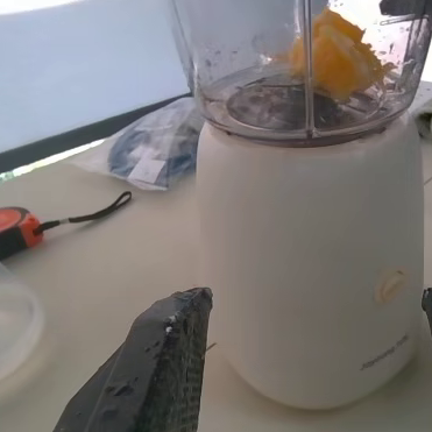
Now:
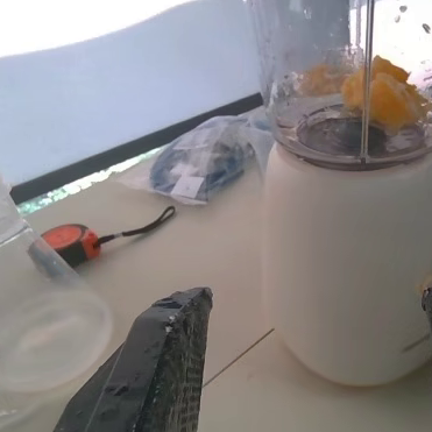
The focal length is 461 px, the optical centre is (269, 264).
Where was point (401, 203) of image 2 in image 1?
[375, 188]
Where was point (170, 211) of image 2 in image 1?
[126, 196]
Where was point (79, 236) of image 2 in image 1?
[18, 221]
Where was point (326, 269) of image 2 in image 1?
[284, 267]
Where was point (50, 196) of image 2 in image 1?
[1, 178]
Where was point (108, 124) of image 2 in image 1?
[69, 102]
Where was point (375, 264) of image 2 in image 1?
[343, 263]
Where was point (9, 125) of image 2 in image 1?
out of view
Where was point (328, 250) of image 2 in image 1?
[287, 244]
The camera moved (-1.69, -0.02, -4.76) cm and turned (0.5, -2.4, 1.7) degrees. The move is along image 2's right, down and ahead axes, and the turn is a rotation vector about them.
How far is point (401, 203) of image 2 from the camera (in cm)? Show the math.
In image 1: (375, 188)
Lens distortion: small
Corrected for the turn = (375, 188) rotated by (-0.5, 2.4, -1.7) degrees = (393, 188)
Disparity in y = 188 - 203 = -15 px
Pixels from centre = 188 - 264 = -76 px
Depth = (focal length × move down - pixels from centre × move ahead) / disparity = (461 × (-0.02) - (-76) × (-4.76)) / (-15) = (-9.22 - 361.76) / (-15) = -370.98 / (-15) = 24.7 cm
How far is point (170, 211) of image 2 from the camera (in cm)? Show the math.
In image 1: (126, 196)
Lens distortion: small
Corrected for the turn = (126, 196) rotated by (-0.5, 2.4, -1.7) degrees = (145, 205)
Disparity in x = 145 - 170 = -25 px
Pixels from centre = 145 - 269 = -124 px
Depth = (focal length × move right - pixels from centre × move ahead) / disparity = (461 × (-1.69) - (-124) × (-4.76)) / (-25) = (-779.09 - 590.24) / (-25) = -1369.33 / (-25) = 54.8 cm
